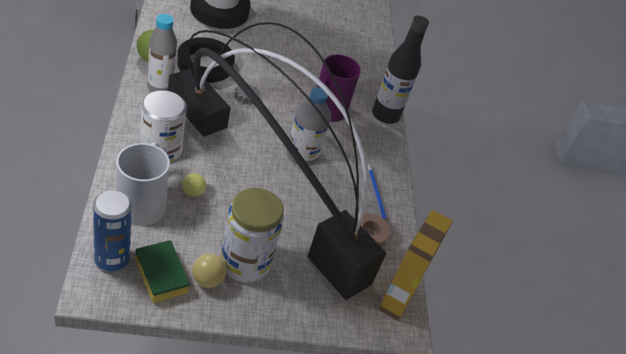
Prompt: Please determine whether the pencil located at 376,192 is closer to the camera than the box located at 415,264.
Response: no

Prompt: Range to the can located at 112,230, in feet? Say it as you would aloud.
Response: three feet

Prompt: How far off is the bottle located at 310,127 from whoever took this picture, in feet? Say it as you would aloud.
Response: four feet

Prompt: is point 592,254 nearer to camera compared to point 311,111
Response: no

